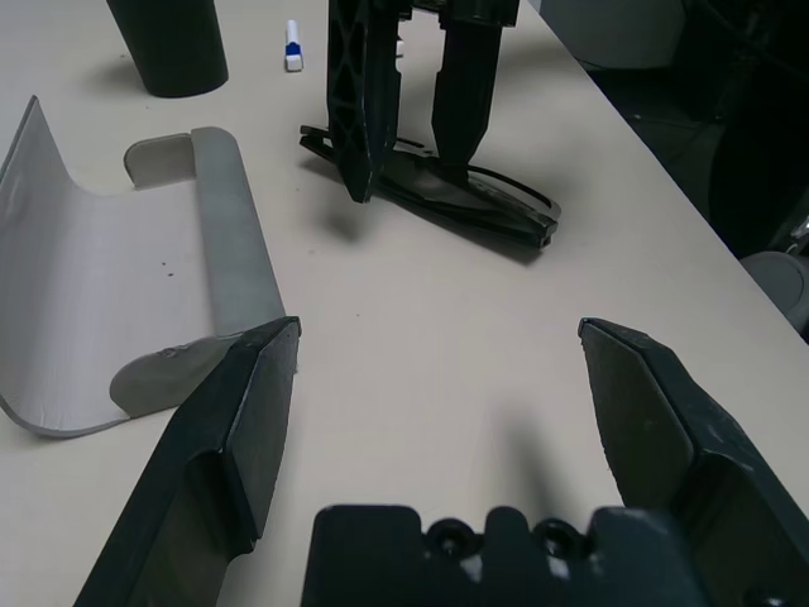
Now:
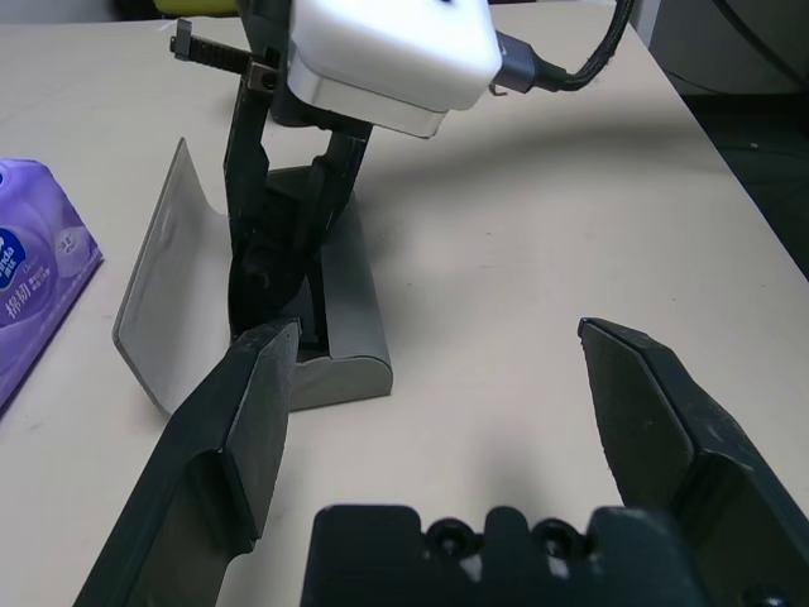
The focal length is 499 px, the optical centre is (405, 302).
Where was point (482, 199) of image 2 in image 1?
hidden
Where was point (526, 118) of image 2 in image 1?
[422, 79]
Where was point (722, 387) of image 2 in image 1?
[635, 325]
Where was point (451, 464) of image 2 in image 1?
[368, 438]
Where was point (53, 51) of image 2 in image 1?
out of view
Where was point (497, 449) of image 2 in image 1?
[417, 416]
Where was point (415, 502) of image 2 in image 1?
[331, 485]
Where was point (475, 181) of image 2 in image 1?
hidden
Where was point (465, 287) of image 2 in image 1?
[371, 251]
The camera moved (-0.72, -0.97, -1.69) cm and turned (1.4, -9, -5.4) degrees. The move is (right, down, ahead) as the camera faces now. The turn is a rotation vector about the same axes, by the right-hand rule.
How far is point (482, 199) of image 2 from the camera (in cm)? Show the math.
Same point in image 1: hidden, so can't triangulate
Estimated depth ~ 29.2 cm
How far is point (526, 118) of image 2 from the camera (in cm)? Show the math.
Same point in image 1: (422, 79)
Lens distortion: small
With the camera's turn undone = (422, 79) rotated by (-1.4, 9, 5.4) degrees = (522, 95)
Disparity in y = 95 - 118 = -23 px
Pixels from centre = 95 - 302 = -207 px
Depth = (focal length * move down - pixels from centre * move ahead) / disparity = (499 * (-0.97) - (-207) * (-1.69)) / (-23) = (-484.03 - 349.83) / (-23) = -833.86 / (-23) = 36.3 cm
